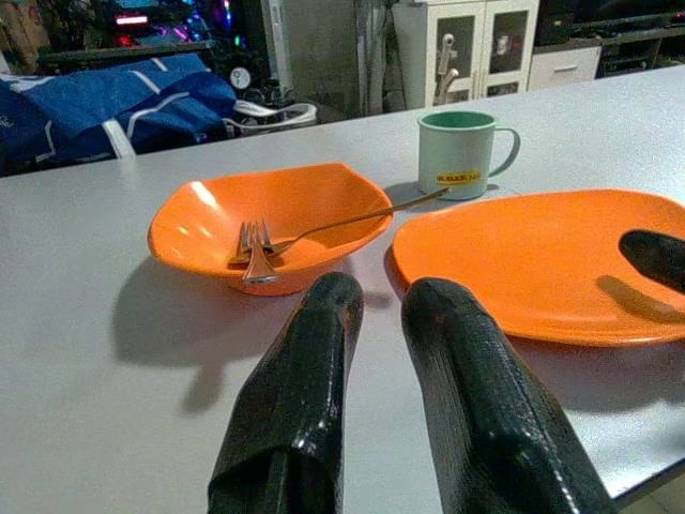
Prompt: Depth-wise, how much farther is the spot at pixel (29, 88) than the spot at pixel (502, 352)?
[A] 572 mm
[B] 1046 mm
[C] 1911 mm
Response: [A] 572 mm

